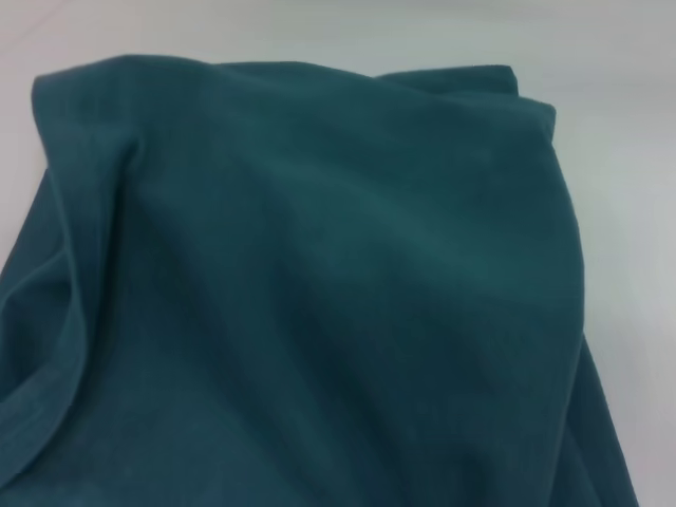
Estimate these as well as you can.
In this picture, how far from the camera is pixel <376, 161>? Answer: It's roughly 26.8 cm from the lens.
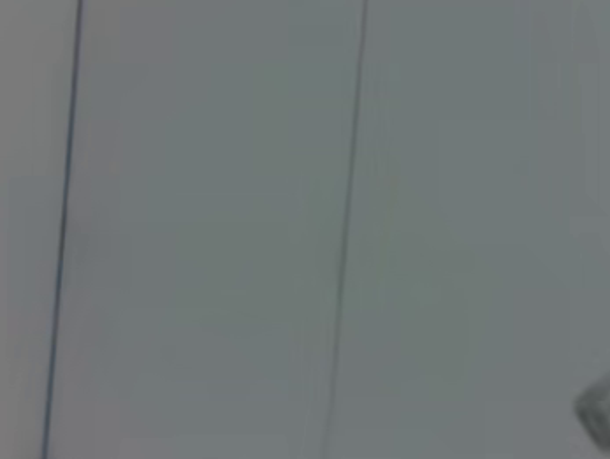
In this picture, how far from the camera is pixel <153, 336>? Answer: It's roughly 121.6 cm from the lens.
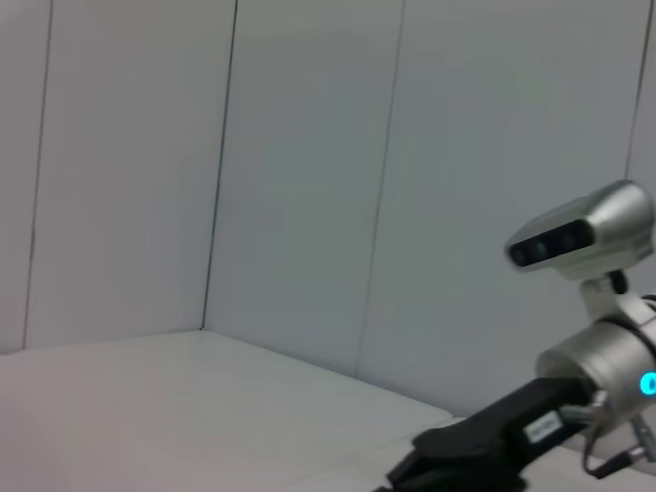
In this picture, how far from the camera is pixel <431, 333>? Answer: It's roughly 103.7 cm from the lens.
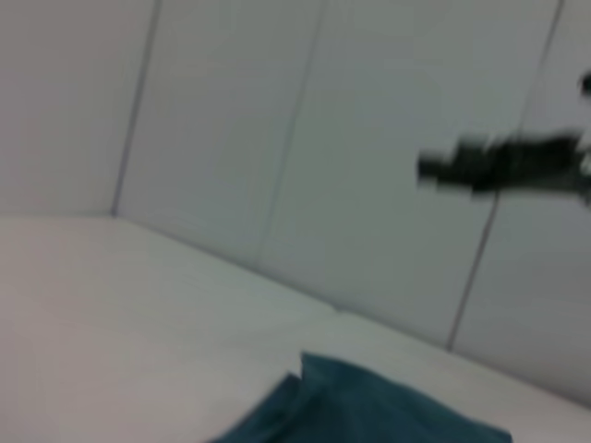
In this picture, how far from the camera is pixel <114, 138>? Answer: It's roughly 120.8 cm from the lens.
